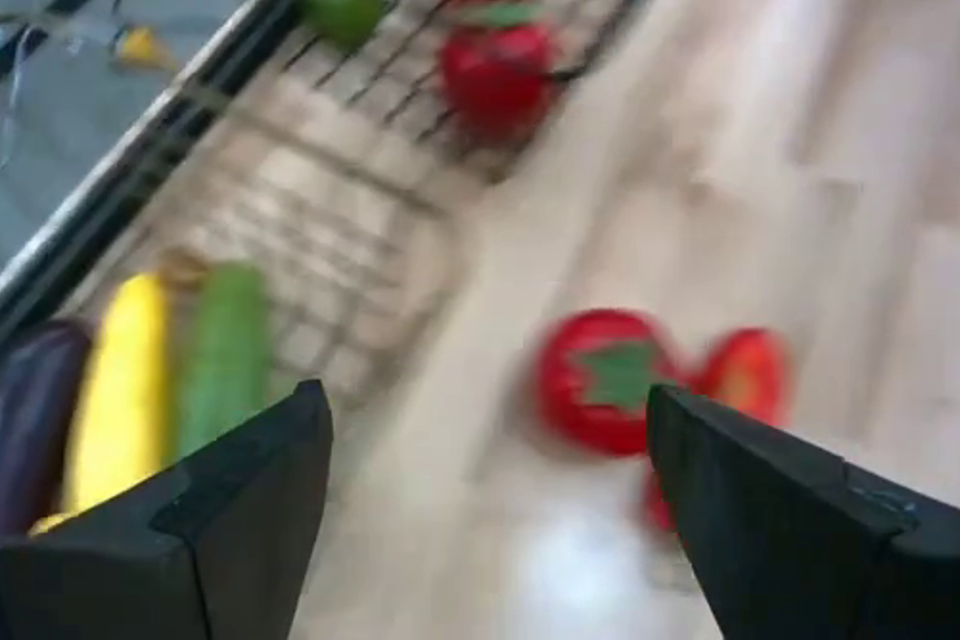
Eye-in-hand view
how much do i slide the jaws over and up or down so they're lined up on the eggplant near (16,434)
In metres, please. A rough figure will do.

0.19 left; 0.09 down

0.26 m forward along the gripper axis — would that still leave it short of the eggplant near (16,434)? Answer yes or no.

no

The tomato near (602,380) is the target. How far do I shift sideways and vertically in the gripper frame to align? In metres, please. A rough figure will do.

0.06 right; 0.06 down

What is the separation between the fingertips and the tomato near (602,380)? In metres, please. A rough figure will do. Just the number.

0.16

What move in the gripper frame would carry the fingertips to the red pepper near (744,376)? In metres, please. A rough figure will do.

0.14 right; 0.08 down; 0.17 forward

